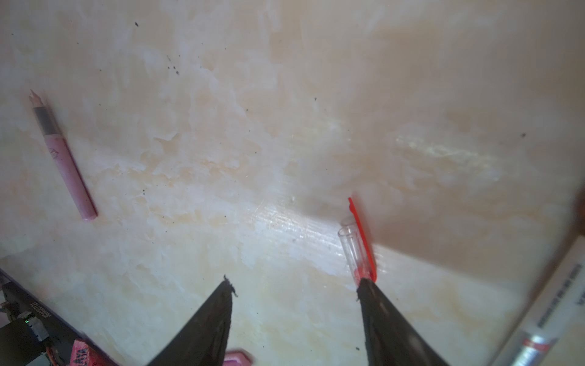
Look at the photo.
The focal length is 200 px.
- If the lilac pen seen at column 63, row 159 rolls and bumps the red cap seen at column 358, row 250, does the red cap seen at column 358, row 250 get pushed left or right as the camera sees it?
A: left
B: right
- B
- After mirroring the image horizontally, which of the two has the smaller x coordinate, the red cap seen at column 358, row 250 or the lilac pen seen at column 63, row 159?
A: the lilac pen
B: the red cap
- B
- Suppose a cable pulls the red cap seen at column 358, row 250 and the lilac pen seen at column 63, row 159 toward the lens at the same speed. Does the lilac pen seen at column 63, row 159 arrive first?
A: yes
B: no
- B
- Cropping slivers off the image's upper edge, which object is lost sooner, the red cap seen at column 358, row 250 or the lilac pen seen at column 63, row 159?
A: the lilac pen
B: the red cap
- A
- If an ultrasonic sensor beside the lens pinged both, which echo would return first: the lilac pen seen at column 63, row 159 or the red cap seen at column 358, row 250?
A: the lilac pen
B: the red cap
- B
